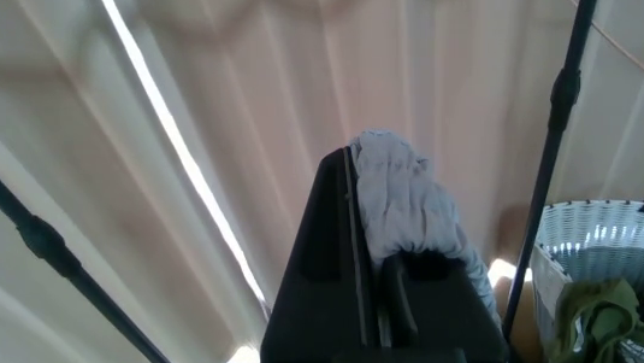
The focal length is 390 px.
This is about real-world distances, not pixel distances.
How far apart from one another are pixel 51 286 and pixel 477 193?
0.927 meters

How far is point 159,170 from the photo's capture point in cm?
65.7

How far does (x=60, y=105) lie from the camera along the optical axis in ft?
1.910

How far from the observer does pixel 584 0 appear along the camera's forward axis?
18.12 inches

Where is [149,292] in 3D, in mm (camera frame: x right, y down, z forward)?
(-359, 229, 826)

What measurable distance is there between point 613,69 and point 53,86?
1014 millimetres

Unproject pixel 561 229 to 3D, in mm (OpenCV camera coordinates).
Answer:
(524, 105, 854)

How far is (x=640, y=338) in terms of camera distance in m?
0.569

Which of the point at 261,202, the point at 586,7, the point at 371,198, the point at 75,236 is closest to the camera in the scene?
the point at 371,198

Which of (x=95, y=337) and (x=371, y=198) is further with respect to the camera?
(x=95, y=337)

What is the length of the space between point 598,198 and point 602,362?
1.939 feet

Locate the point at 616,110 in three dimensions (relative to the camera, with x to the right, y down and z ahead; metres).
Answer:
(0.664, -0.160, 0.870)

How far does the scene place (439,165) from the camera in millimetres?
888

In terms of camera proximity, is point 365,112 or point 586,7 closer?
point 586,7

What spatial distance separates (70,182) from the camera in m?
0.623

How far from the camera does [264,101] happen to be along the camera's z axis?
65.5 centimetres

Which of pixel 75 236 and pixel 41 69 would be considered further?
pixel 75 236

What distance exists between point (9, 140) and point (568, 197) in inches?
46.51

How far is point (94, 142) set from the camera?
639mm

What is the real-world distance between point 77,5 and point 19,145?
0.224 metres

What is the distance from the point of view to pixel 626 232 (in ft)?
2.697

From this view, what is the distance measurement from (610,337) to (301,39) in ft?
2.164

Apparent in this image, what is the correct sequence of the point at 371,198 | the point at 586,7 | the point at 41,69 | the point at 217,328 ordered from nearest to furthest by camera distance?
the point at 371,198 < the point at 586,7 < the point at 41,69 < the point at 217,328
